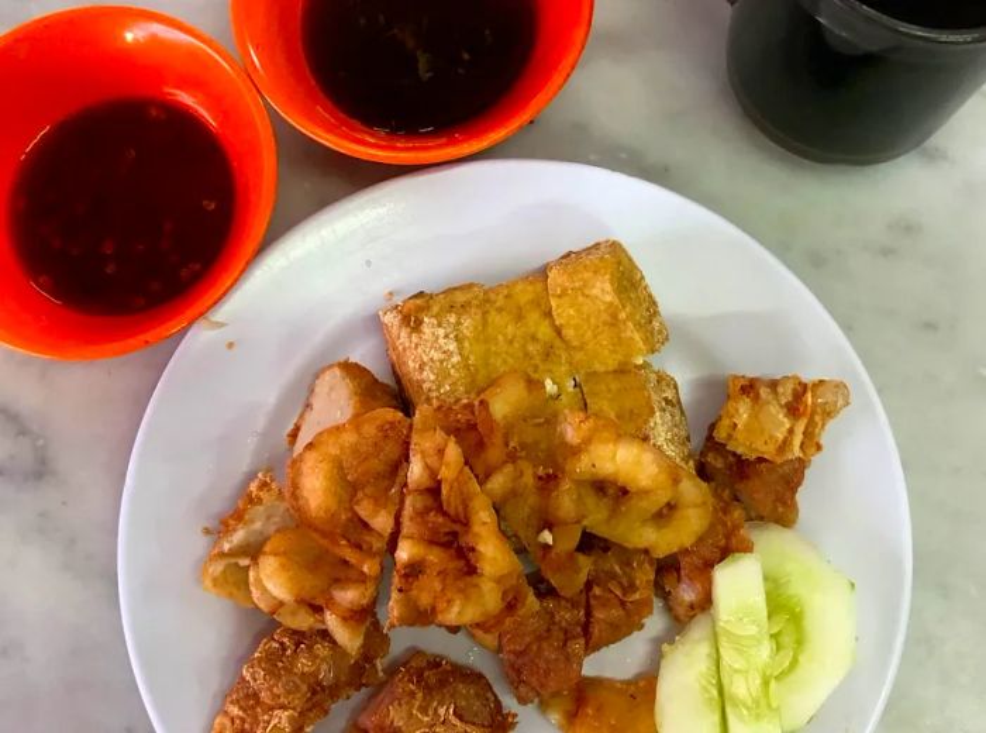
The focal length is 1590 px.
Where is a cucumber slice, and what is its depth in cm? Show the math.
Position in the image: (804, 622)
Edge pixels: (790, 530), (817, 711)
Apparent size = √((817 − 790)² + (711 − 530)²) = 183 px
True size ≈ 5.1 cm
Distance = focal length × true size ÷ apparent size = 1590 × 5.1 ÷ 183 = 44.3 cm
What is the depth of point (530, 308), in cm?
44.7
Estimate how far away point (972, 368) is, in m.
0.484
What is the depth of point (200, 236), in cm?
44.4
